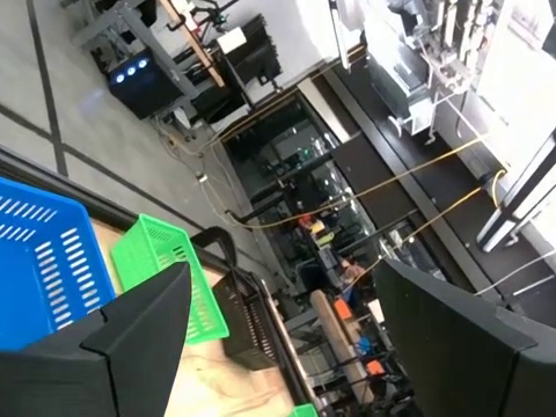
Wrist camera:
Please report the left/right offset of the blue basket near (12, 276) from the gripper. Report lengths in cm. Format: JSON Positive means right. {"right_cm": -19.5}
depth of the blue basket
Report lengths in cm. Format: JSON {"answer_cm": 28.9}
